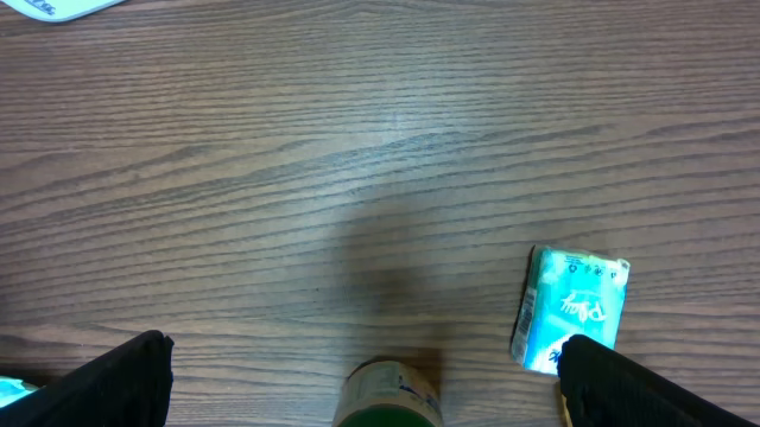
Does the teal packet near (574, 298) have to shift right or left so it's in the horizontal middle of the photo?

Left.

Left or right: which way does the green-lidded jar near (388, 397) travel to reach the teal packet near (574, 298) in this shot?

Right.

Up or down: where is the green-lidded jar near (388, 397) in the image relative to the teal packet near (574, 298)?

Down.

